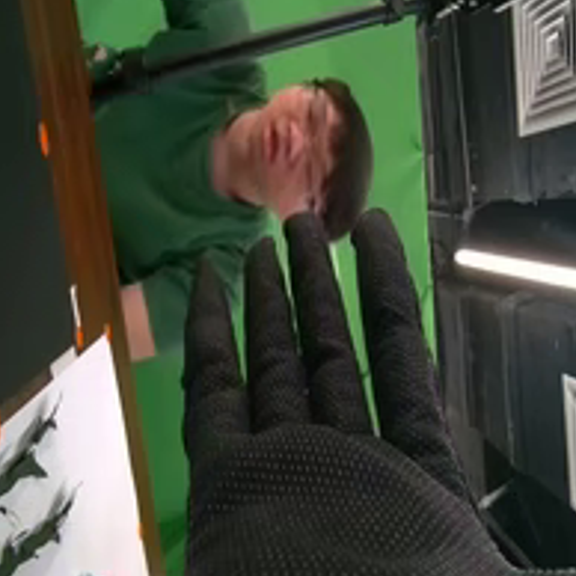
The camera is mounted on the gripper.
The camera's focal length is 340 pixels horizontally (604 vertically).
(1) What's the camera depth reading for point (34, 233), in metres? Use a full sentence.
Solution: The image puts point (34, 233) at a depth of 0.31 m.
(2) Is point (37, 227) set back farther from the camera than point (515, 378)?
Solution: no
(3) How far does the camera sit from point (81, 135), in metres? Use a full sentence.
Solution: The depth at point (81, 135) is 0.43 m.
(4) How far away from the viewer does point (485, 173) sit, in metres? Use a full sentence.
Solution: From where the picture was taken, point (485, 173) is about 2.89 m away.
